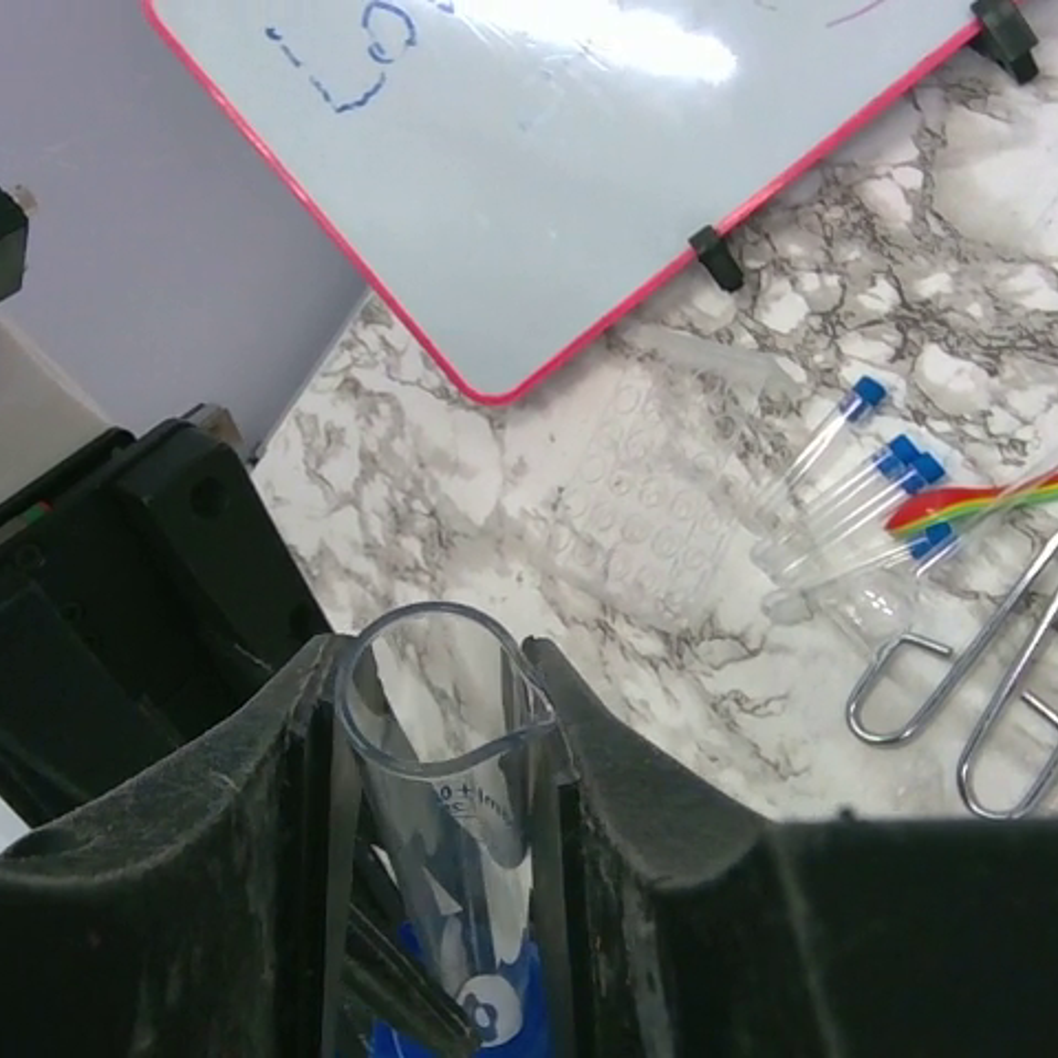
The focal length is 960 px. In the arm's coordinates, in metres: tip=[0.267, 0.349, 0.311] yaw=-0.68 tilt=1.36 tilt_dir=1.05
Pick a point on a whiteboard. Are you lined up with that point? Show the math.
Whiteboard: pixel (510, 142)
Going straight down, the gripper lands at: (936, 842)
Error right in the picture ≈ -0.111 m
Error up in the picture ≈ 0.339 m
Picture right, in the arm's axes = (cos(yaw), sin(yaw)) = (cos(-0.68), sin(-0.68)) = (0.778, -0.629)
Picture up, in the arm's axes = (-sin(yaw), cos(yaw)) = (0.629, 0.778)
Move = error right × picture right + error up × picture up = -0.111 × (0.778, -0.629) + 0.339 × (0.629, 0.778) = (0.127, 0.334) m
New position = tip + move = (0.267, 0.349) + (0.127, 0.334) = (0.394, 0.683) m
Length of the move = √(0.127² + 0.334²) = 0.357 m
Lined up (within 0.02 m)? 0.357 ≥ 0.02, so no
